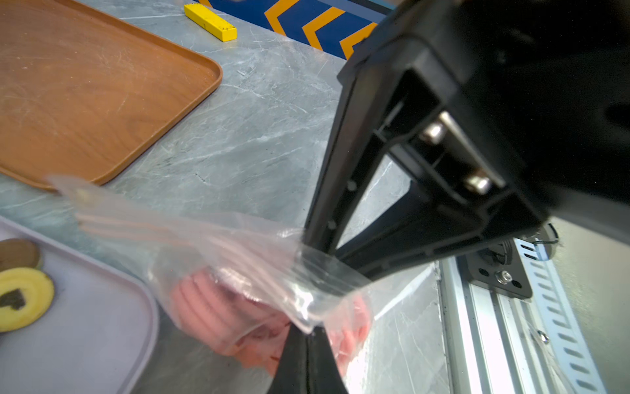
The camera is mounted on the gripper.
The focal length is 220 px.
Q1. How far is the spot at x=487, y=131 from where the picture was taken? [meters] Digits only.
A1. 0.057

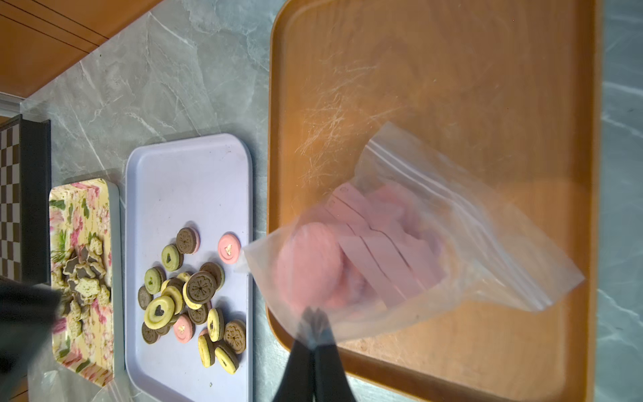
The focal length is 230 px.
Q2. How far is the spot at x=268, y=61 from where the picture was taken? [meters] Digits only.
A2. 0.237

